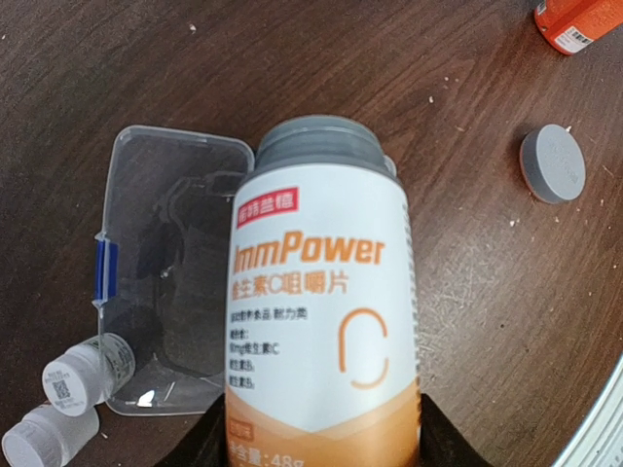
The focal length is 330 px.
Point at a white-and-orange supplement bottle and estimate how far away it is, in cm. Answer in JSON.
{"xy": [323, 389], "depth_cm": 6.0}
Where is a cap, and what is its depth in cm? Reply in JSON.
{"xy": [550, 153], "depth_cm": 16.7}
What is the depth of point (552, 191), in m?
0.167
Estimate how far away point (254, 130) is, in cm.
16.3
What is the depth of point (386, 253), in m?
0.073
